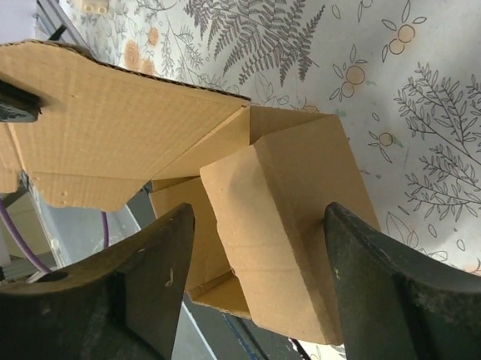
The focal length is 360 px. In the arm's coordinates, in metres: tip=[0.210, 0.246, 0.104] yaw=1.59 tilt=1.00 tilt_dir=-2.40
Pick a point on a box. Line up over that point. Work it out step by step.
Box: pixel (255, 162)
Spot straight below the gripper: (260, 208)
Error right in the picture ≈ -0.001 m
Error up in the picture ≈ 0.020 m
Picture right, in the arm's axes = (cos(yaw), sin(yaw)) = (cos(1.59), sin(1.59)) = (-0.019, 1.000)
Picture up, in the arm's axes = (-sin(yaw), cos(yaw)) = (-1.000, -0.019)
Move = error right · picture right + error up · picture up = -0.001 · (-0.019, 1.000) + 0.020 · (-1.000, -0.019) = (-0.020, -0.001) m
Target = tip + move = (0.210, 0.246) + (-0.020, -0.001) = (0.190, 0.245) m
Distance to move = √((-0.020)² + (-0.001)²) = 0.02002 m
Lined up before moving (within 0.02 m)? 0.02002 ≥ 0.02, so no
